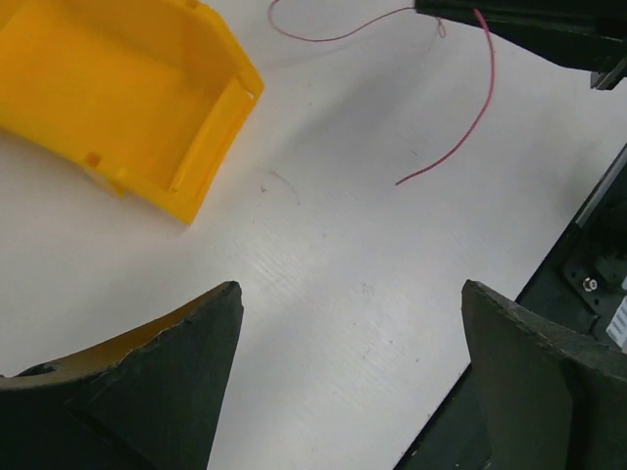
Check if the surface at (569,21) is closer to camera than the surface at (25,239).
Yes.

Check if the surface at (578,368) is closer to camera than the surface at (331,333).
Yes.

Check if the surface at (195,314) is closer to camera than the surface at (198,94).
Yes.

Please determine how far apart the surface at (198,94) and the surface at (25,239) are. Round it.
15 cm.

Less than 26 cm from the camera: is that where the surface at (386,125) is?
No.

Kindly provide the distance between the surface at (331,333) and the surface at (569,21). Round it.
26 cm.

